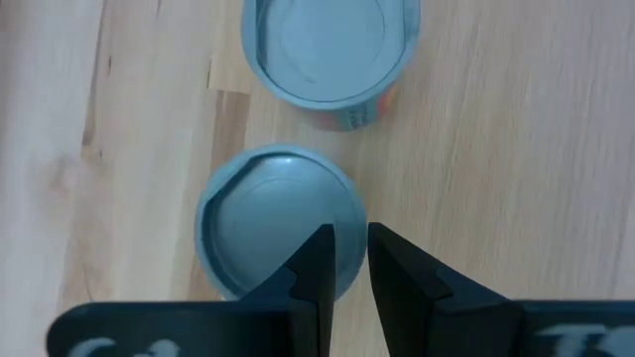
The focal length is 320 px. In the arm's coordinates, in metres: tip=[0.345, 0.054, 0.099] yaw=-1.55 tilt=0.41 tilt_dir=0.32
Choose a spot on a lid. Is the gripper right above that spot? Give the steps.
Lid: pixel (279, 192)
Where the gripper would land: (351, 235)
Gap right in the image ≈ -0.027 m
Gap up in the image ≈ 0.016 m
Image right, in the arm's axes = (cos(yaw), sin(yaw)) = (cos(-1.55), sin(-1.55)) = (0.021, -1.000)
Image up, in the arm's axes = (-sin(yaw), cos(yaw)) = (1.000, 0.021)
Move = gap right × image right + gap up × image up = -0.027 × (0.021, -1.000) + 0.016 × (1.000, 0.021) = (0.015, 0.027) m
Goal = tip + move = (0.345, 0.054) + (0.015, 0.027) = (0.360, 0.081) m
Distance to move = √(0.015² + 0.027²) = 0.031 m
Lined up (within 0.02 m)? 0.031 ≥ 0.02, so no
